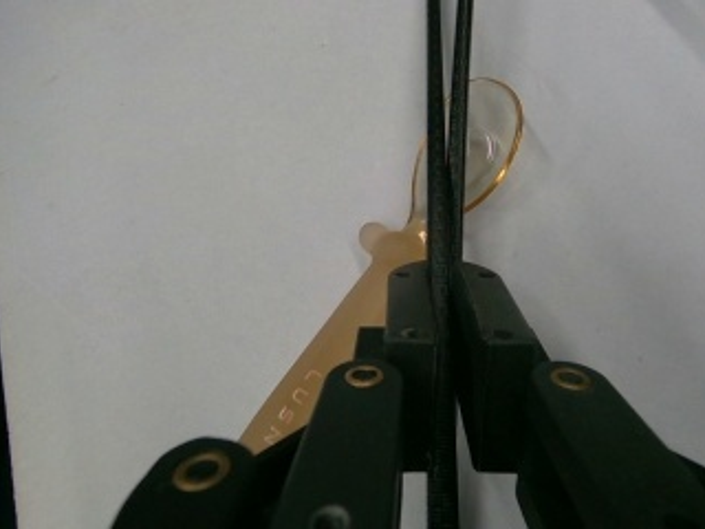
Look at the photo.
Relative to the camera, is the spoon @ x=496, y=131 farther off than pixel x=102, y=98? (Y/N) N
Let me know the depth of pixel x=67, y=181. Round it. 17 cm.
Depth estimate for pixel x=78, y=47, please. Round it. I'd say 20 cm.
